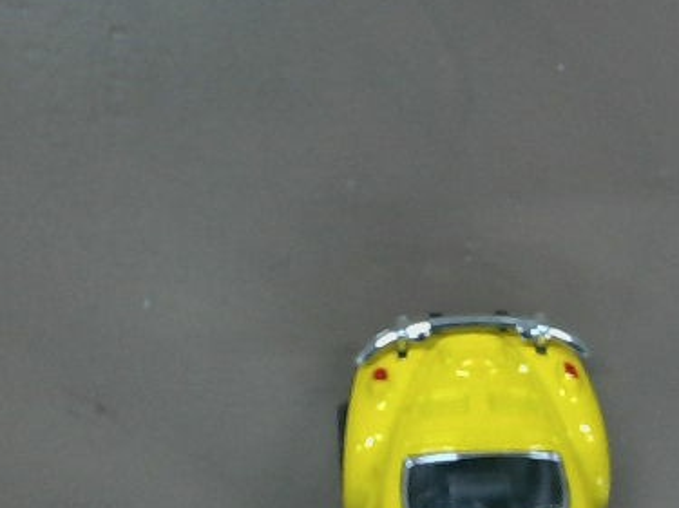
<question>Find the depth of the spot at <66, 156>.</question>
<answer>~16 cm</answer>
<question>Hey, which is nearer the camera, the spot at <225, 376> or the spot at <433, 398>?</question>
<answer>the spot at <433, 398></answer>
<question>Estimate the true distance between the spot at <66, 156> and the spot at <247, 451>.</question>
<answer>~7 cm</answer>
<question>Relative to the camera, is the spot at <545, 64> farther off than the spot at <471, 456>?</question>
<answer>yes</answer>
